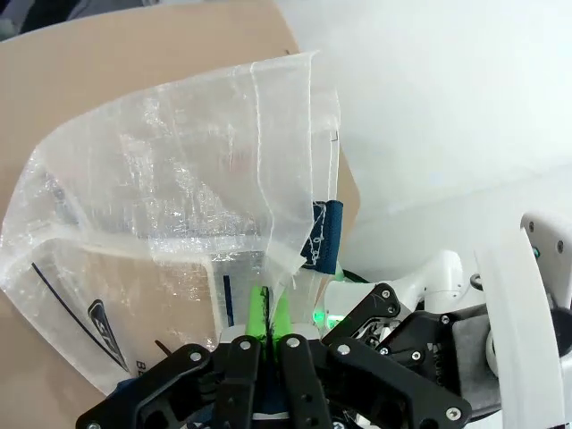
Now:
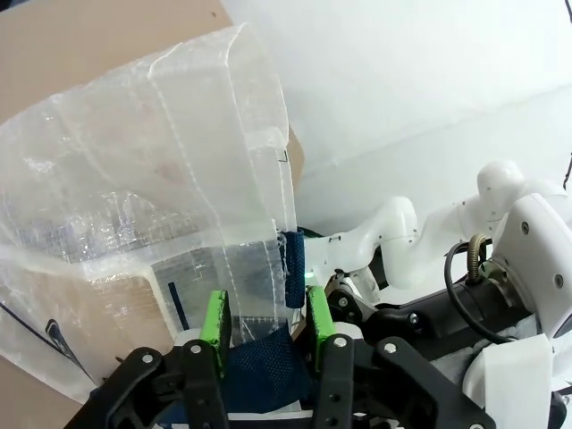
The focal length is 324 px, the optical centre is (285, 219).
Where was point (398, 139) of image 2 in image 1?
[453, 195]
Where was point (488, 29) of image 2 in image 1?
[547, 88]
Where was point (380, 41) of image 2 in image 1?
[443, 94]
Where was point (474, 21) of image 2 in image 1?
[534, 78]
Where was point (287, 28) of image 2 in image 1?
[354, 73]
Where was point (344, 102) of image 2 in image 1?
[404, 152]
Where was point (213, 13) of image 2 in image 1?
[286, 51]
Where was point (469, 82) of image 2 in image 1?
[526, 142]
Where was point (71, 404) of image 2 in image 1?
[95, 393]
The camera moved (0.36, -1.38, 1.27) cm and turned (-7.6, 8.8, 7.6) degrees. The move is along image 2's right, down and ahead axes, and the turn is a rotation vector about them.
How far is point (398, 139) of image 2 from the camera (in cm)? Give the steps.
In image 1: (453, 195)
Lens distortion: too large to triangulate
Estimated depth ≈ 150.6 cm
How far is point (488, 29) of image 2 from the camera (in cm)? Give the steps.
In image 1: (547, 88)
Lens distortion: too large to triangulate
Estimated depth ≈ 99.5 cm
